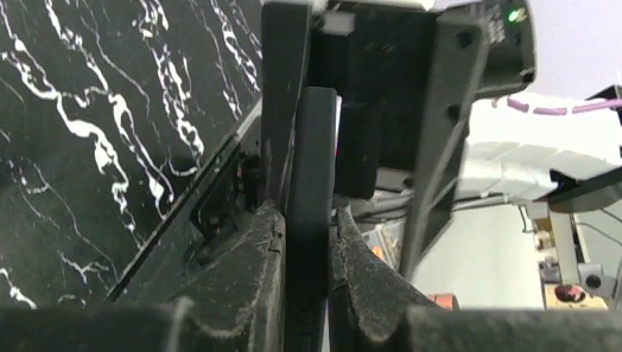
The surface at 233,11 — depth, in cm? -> About 61.6cm
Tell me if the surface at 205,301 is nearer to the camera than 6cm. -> No
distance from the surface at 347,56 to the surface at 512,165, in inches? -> About 11.3in
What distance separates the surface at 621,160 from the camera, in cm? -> About 44.1cm
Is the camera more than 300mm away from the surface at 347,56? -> No
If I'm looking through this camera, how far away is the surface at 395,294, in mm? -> About 83mm
